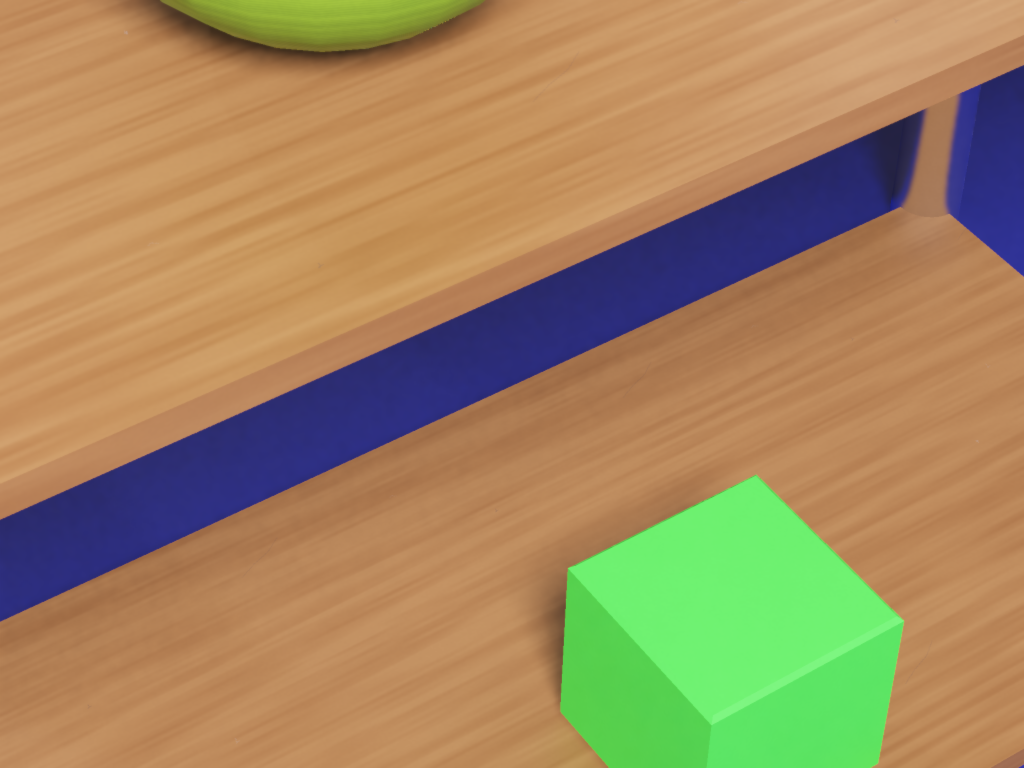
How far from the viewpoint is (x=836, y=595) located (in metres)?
0.571

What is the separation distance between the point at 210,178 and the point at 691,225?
33.5 centimetres

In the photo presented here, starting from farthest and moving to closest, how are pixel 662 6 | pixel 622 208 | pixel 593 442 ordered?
pixel 593 442, pixel 662 6, pixel 622 208

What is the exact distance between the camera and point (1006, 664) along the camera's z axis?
623 millimetres

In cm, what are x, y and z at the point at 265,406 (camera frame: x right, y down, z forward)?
(-6.0, 0.5, 68.4)

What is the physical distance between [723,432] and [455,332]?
76mm

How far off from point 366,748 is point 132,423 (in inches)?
9.36

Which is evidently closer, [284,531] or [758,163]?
[758,163]

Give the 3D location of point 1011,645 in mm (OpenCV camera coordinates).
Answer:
(111, 58, 627)

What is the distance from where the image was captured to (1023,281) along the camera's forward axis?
0.713m

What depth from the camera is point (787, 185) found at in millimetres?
748

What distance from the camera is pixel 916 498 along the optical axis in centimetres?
65.8

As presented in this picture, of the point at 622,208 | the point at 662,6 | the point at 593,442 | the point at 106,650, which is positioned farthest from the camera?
the point at 593,442

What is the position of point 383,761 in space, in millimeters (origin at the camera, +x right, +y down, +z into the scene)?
(-27, 81, 600)

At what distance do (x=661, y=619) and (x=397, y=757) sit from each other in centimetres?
7.2

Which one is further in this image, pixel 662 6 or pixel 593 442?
pixel 593 442

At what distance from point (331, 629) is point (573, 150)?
230mm

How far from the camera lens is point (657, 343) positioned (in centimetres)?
69.4

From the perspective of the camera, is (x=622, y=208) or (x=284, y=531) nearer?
(x=622, y=208)

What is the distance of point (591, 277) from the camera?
28.35 inches

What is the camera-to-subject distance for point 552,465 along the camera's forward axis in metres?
0.663

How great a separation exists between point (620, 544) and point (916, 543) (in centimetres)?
9.8

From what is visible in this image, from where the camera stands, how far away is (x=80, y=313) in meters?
0.392
